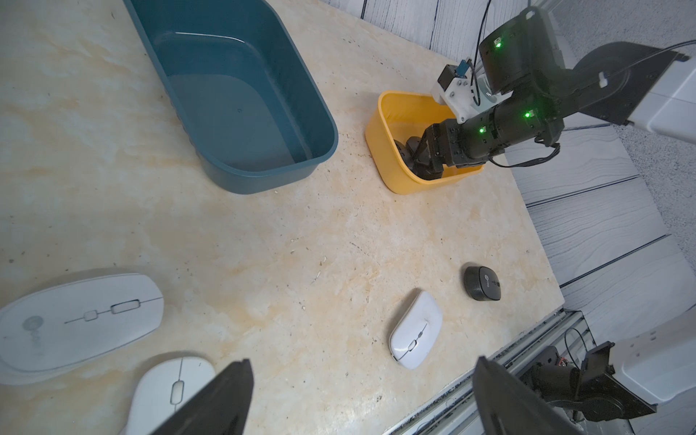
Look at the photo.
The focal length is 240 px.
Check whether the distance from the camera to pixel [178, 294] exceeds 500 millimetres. no
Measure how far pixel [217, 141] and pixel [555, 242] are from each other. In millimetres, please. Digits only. 814
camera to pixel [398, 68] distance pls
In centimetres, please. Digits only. 55
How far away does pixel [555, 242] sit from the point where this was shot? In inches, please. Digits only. 26
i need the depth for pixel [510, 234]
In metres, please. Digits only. 0.57
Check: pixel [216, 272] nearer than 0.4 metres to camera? yes
